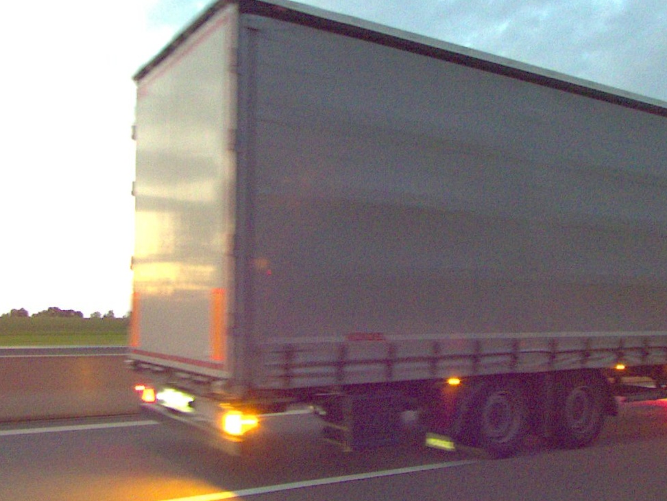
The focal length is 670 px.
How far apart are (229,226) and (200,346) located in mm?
928

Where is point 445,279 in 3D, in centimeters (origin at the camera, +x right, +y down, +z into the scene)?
(107, 28, 665)

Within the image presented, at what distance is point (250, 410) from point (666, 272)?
5.97 metres

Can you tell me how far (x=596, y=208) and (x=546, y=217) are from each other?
106 cm

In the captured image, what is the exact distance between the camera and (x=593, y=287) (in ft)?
26.0

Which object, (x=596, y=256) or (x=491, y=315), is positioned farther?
(x=596, y=256)

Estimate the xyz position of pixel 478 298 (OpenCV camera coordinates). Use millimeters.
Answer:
(1425, 469, 6828)

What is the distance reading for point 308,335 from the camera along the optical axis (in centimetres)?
568

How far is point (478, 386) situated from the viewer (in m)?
6.90

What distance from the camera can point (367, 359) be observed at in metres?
5.96

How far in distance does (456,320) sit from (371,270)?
1.16 meters

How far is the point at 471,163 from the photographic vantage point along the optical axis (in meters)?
6.91

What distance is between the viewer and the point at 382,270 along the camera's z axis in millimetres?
6102

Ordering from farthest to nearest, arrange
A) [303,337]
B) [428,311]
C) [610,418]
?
[610,418] > [428,311] > [303,337]

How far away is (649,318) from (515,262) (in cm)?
243

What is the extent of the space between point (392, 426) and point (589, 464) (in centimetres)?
215

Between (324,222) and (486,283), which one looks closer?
(324,222)

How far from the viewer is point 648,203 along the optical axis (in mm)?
8561

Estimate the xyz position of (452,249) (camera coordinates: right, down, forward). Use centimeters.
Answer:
(114, 0, 669)

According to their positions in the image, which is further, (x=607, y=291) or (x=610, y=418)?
(x=610, y=418)

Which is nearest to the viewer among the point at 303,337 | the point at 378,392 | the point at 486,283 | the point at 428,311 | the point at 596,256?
the point at 303,337

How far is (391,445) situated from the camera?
6288 millimetres

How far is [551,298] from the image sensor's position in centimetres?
753
